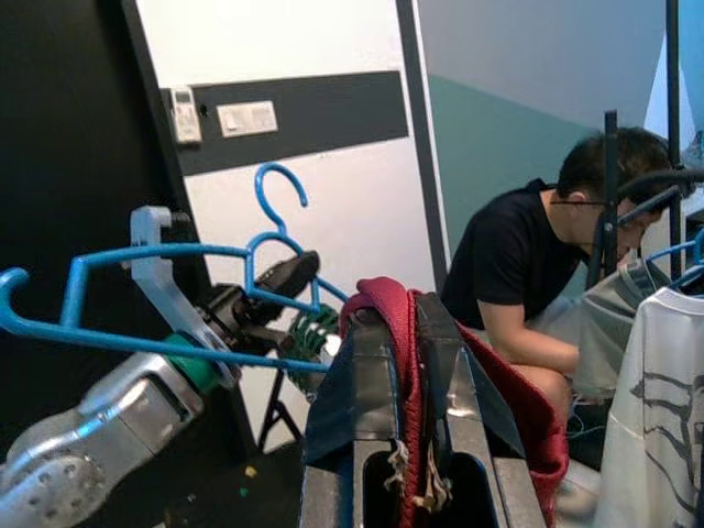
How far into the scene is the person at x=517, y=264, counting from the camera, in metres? about 0.930 metres
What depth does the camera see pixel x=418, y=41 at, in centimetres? about 161.6 centimetres
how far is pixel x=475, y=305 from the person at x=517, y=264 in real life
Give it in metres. about 0.130 metres
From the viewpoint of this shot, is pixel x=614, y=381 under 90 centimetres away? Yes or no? yes
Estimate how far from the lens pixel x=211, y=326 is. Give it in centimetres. about 33.5 centimetres
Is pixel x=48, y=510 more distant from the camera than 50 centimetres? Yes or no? no
